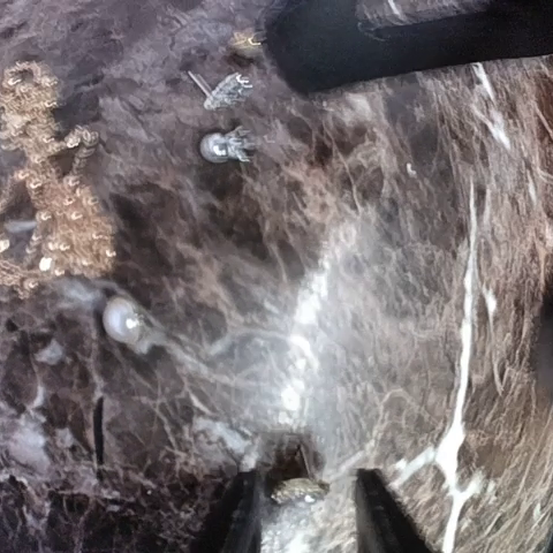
Lateral offset, tool tip to the marble @ (340, 287) (inches)? Use signs: + is right.
=> 0.4
Q: lateral offset of the pearl @ (122, 322) from the end effector's fingertips. Answer in inches. Positive means right.
=> -1.6
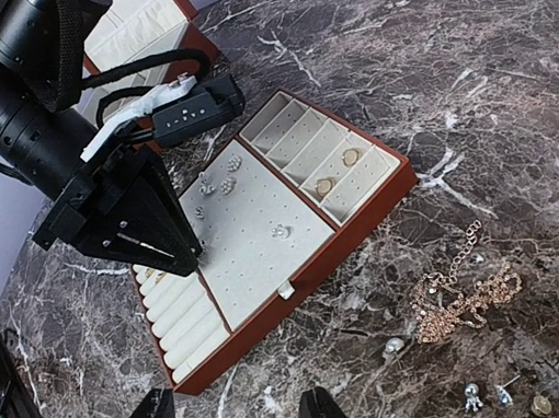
Lateral offset, tool tip to the box @ (297, 189) (inches)? Positive means right.
=> 1.6
Q: lateral offset of the marble @ (458, 55) from the end effector's fingertips. Answer in inches. Use signs: + is right.
=> 6.7
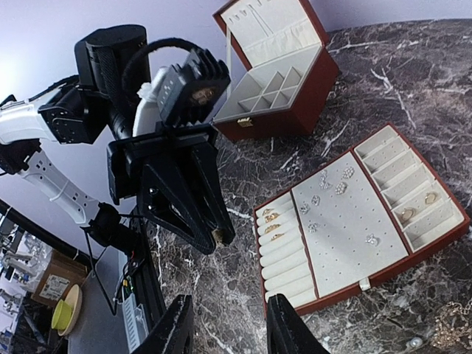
Lateral offset, tool tip to the cream tray @ (376, 212) (inches)? Use signs: + is right.
=> 5.4
Q: lateral offset of the marble @ (405, 77) from the end effector's fingertips. Answer in inches. Count right as positive.
=> 10.3
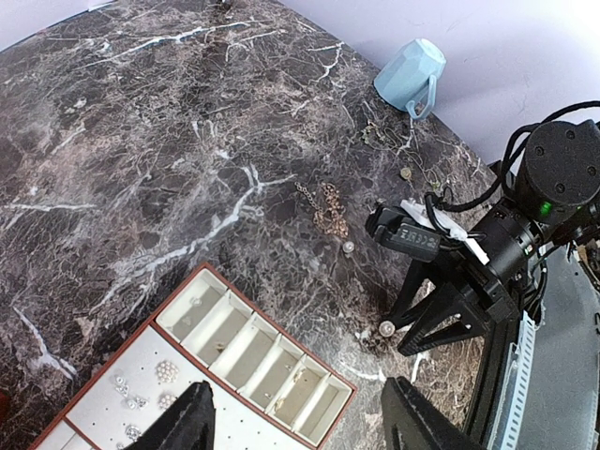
Lateral offset, tool tip to the marble @ (163, 124) (inches)? Positive means right.
=> -5.2
